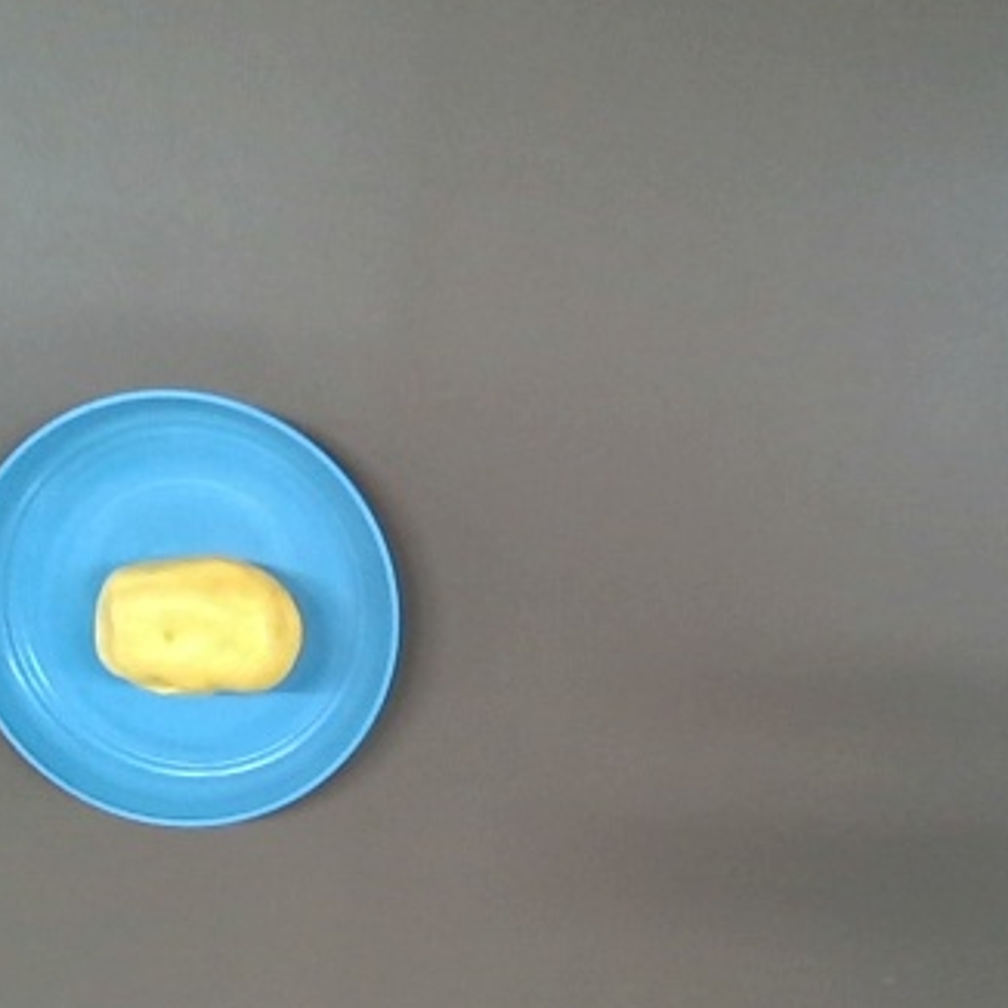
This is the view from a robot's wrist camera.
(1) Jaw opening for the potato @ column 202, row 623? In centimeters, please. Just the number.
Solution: 5.8
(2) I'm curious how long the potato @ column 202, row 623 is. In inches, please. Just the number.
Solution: 3.4
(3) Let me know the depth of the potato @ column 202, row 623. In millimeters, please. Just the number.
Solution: 499
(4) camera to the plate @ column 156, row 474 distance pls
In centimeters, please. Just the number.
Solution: 53.4
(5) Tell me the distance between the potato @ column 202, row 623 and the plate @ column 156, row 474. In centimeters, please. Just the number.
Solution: 8.1
